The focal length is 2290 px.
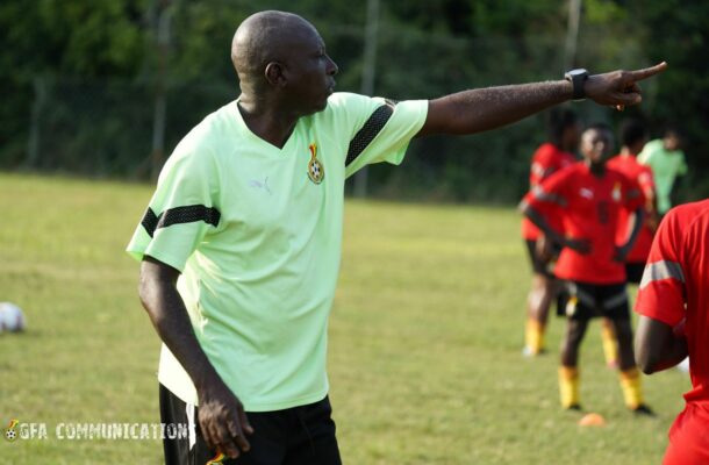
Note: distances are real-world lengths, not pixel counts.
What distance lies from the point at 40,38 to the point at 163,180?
174ft

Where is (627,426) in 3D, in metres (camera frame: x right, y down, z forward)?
(1.82, 1.30, 15.34)

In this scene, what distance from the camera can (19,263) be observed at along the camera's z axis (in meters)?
27.2

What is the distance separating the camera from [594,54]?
5184 cm

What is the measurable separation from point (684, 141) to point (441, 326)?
6539mm

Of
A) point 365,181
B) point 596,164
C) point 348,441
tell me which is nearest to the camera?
point 348,441

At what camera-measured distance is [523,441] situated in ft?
46.5

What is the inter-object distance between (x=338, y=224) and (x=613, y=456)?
6.50 meters

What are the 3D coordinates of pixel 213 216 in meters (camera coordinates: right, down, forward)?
(-0.44, -0.05, 7.13)

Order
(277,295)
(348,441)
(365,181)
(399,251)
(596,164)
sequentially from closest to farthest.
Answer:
1. (277,295)
2. (348,441)
3. (596,164)
4. (399,251)
5. (365,181)

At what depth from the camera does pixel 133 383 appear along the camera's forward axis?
16031 millimetres

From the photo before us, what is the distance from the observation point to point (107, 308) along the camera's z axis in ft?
73.3

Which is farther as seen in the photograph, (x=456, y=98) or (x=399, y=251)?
(x=399, y=251)

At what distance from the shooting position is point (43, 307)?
71.1ft

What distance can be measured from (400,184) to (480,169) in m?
2.01

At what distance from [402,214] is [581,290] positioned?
2988 centimetres

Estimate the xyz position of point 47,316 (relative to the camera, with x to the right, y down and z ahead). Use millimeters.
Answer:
(-2785, 764, 20766)

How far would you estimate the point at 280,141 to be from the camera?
741 centimetres

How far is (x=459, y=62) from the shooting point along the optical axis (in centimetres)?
5397

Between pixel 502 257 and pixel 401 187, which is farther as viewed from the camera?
pixel 401 187

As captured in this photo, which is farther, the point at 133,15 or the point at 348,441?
the point at 133,15

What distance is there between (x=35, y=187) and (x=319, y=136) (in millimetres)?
39442

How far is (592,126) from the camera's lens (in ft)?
58.6
